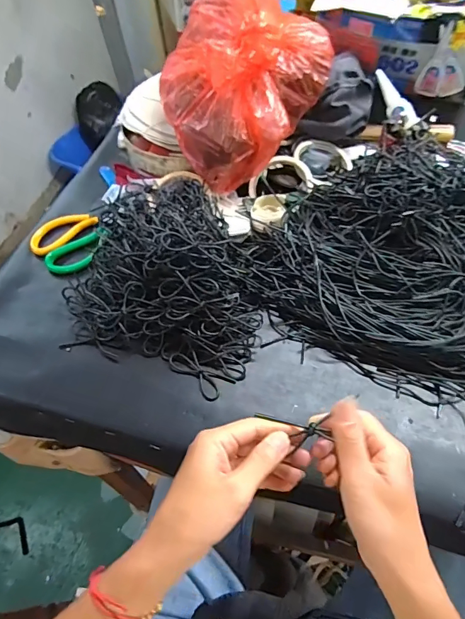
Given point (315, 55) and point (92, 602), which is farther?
point (315, 55)

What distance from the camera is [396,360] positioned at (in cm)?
43.4

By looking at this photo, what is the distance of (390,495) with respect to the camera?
9.56 inches

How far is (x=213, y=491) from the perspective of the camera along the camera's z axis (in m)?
0.250

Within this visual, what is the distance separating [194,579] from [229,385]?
21.2 cm

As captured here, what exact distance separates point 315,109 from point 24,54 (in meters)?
1.423

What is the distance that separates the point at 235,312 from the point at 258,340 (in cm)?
4.3

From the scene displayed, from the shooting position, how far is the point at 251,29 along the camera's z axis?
49.8 centimetres

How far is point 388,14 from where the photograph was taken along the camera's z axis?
0.549 meters

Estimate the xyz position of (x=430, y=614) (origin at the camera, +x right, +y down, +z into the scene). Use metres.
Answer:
(0.119, 0.184, 0.221)

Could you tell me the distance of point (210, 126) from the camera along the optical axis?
21.23 inches

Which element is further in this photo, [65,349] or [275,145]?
[275,145]

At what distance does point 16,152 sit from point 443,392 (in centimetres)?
166.7

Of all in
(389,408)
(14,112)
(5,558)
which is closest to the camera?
(389,408)

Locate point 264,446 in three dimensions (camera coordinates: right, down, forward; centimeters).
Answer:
(2.4, 10.1, 28.5)

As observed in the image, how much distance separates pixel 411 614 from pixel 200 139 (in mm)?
534

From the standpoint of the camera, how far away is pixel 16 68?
5.007 feet

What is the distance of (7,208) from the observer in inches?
61.42

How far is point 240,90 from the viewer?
519mm

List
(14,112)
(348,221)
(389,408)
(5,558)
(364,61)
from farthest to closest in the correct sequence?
(14,112)
(5,558)
(364,61)
(348,221)
(389,408)

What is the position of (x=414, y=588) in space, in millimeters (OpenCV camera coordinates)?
(111, 170, 224)

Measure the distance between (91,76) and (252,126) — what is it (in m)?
1.653

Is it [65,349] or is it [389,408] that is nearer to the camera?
[389,408]
